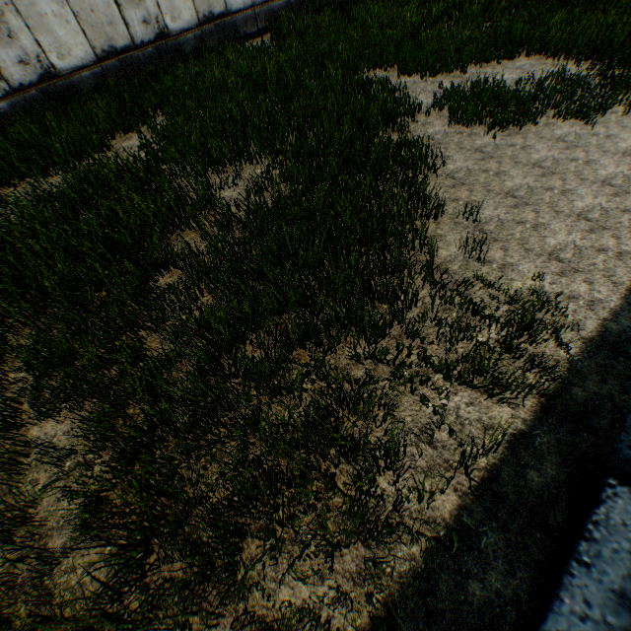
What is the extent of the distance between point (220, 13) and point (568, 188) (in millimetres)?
12851

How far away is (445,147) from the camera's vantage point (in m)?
6.00

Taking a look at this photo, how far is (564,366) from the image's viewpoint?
10.6 feet

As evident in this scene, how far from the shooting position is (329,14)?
11.6 m

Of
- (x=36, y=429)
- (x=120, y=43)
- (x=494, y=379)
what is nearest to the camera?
(x=494, y=379)

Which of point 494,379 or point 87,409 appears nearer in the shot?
point 494,379

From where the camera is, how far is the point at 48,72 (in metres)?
8.80

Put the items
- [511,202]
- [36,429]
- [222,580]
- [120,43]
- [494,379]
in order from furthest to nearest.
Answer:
[120,43] → [511,202] → [36,429] → [494,379] → [222,580]

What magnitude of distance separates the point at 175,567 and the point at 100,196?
576 cm

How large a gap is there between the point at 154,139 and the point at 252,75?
3.22 meters

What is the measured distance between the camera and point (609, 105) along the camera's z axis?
581 centimetres

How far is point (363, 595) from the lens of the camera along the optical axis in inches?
93.2

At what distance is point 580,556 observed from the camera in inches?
87.3

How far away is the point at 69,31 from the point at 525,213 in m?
12.4

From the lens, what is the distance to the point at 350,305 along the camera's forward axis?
391 cm

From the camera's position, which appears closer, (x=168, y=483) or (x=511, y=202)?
(x=168, y=483)

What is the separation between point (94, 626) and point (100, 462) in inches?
45.8

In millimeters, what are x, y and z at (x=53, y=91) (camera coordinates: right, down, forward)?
(-7487, -6415, 9023)

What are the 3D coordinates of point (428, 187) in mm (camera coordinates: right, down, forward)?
(1898, -2147, 5305)

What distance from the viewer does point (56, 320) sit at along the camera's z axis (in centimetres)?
429

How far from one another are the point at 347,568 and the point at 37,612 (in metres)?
2.52

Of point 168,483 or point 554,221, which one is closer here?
point 168,483

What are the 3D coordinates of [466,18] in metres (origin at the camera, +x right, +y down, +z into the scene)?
(4.67, -9.18, 9.74)
